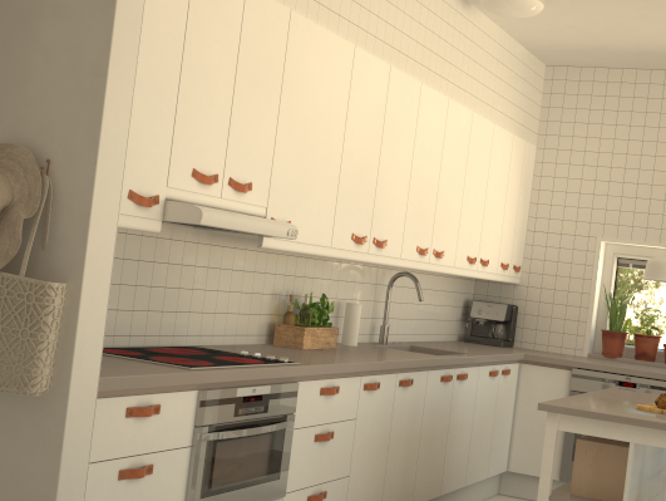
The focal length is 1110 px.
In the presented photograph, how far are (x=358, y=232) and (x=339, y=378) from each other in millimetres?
829

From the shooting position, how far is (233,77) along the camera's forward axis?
13.7ft

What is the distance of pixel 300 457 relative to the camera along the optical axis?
4449 millimetres

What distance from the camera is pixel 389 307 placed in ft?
20.5

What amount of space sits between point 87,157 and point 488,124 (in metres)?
3.99

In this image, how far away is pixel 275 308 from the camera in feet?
17.3

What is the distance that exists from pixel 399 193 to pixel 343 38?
996mm

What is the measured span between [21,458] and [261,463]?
1.19 metres

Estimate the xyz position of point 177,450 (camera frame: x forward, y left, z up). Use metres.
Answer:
(3.66, 0.51, -0.65)

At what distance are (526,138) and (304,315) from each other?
9.37ft

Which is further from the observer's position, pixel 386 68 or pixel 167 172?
pixel 386 68

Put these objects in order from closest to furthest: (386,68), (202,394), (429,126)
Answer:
1. (202,394)
2. (386,68)
3. (429,126)

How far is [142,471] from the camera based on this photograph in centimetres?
347

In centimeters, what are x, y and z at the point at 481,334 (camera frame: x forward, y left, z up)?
(762, -102, -58)

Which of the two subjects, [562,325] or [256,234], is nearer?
[256,234]

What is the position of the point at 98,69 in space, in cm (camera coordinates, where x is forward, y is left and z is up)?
(311, 64, 49)

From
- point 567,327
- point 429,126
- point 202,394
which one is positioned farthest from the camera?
point 567,327

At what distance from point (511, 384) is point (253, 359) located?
302 cm

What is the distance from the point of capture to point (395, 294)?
6.55 metres

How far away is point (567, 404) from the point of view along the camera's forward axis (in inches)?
183

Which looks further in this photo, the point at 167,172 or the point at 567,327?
the point at 567,327

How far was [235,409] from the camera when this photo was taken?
3937 millimetres

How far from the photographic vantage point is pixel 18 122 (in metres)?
3.22
